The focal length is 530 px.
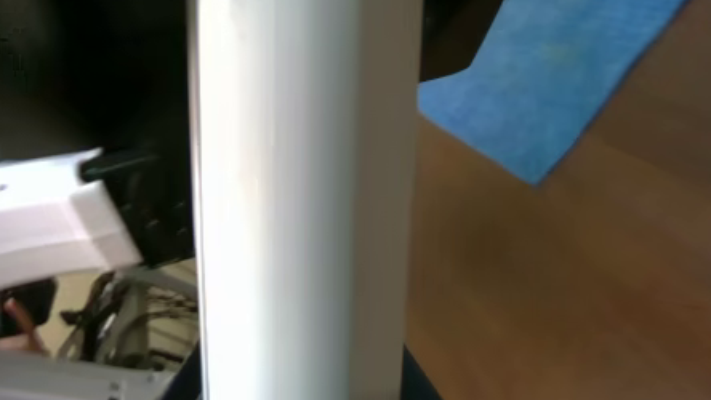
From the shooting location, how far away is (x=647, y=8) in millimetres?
435

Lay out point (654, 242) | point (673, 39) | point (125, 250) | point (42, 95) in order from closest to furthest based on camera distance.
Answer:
point (42, 95) → point (125, 250) → point (654, 242) → point (673, 39)

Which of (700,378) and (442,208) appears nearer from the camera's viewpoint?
(700,378)

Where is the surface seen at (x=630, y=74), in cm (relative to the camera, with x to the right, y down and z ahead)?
(21.1, -9.8, 42.7)

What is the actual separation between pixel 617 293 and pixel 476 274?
11.4 centimetres

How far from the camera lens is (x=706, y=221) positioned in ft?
1.13

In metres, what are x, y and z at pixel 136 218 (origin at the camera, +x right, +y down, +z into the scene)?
(-0.094, 0.008, 0.217)

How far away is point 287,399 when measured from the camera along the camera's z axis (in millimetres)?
61

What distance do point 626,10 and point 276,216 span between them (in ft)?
1.58

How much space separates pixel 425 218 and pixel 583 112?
6.69 inches

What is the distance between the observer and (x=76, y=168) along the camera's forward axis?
210mm

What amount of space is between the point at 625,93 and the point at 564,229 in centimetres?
11.6

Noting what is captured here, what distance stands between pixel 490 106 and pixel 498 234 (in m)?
0.14

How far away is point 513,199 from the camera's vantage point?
46.1 centimetres

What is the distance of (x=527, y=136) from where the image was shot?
474 millimetres

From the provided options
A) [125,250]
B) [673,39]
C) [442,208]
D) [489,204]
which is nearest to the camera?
[125,250]

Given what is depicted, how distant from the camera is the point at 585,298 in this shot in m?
0.38

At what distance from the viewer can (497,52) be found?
54.8 cm

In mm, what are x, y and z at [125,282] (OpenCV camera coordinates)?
(-580, 209, 1272)

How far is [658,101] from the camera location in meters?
0.40

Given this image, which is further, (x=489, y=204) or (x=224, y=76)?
(x=489, y=204)

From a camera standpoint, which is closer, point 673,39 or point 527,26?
point 673,39

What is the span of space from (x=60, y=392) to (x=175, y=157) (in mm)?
190
